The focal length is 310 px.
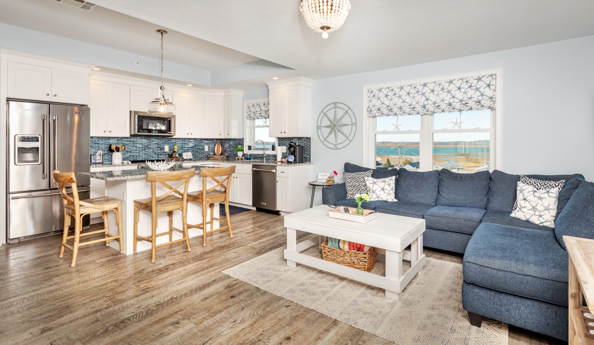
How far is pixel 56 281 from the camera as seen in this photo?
273 centimetres

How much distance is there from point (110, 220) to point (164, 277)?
1.32m

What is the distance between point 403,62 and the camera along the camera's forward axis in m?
4.39

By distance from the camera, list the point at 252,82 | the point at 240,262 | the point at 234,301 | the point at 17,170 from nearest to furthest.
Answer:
1. the point at 234,301
2. the point at 240,262
3. the point at 17,170
4. the point at 252,82

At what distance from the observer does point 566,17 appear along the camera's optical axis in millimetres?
2891

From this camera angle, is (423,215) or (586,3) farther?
(423,215)

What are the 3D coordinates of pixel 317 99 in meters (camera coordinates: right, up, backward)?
(0.37, 1.31, -5.55)

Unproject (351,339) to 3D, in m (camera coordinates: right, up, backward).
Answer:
(0.35, -1.06, -1.96)

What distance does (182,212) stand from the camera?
11.5 ft

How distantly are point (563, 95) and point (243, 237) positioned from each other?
4156 mm

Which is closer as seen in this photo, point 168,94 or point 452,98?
point 452,98

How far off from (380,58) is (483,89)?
1.37 meters

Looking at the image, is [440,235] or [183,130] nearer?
[440,235]

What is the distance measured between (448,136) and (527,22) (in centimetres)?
167

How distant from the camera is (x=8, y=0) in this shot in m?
3.16

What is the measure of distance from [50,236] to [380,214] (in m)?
4.19

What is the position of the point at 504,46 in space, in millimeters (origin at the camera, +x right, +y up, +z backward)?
(2469, 1498, -3699)

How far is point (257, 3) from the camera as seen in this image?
2.66 m

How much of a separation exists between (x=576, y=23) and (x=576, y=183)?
1.57 meters

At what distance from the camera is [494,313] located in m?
2.01

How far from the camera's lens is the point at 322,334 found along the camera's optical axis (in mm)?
2010

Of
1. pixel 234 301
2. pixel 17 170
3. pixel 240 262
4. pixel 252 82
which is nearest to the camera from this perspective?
pixel 234 301

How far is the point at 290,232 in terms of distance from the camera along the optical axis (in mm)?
3072
